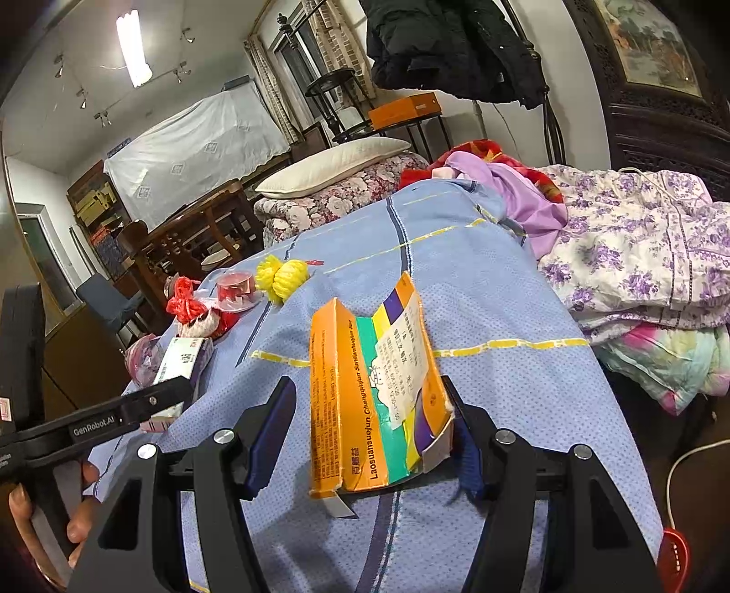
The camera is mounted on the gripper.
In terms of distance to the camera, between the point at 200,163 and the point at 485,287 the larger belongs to the point at 200,163.
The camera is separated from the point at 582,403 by 89 mm.
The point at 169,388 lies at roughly 151 mm from the camera.
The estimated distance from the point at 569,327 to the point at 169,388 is 246 mm.
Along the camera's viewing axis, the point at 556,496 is 52 mm out.
